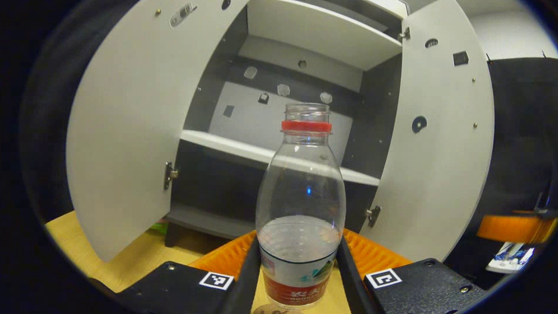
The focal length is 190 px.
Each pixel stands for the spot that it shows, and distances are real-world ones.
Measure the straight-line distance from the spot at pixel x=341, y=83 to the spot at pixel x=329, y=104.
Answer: Around 0.106 m.
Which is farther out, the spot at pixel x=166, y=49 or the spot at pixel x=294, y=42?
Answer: That would be the spot at pixel x=294, y=42.
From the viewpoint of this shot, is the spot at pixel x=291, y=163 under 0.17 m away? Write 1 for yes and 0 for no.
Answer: 1
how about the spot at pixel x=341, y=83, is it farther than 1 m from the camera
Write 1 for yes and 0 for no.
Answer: 0
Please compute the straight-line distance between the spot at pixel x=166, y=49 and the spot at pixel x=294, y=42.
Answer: Just about 0.523 m.
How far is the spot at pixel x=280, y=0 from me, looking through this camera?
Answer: Maybe 0.318 m.
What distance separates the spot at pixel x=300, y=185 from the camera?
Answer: I'd estimate 0.097 m.
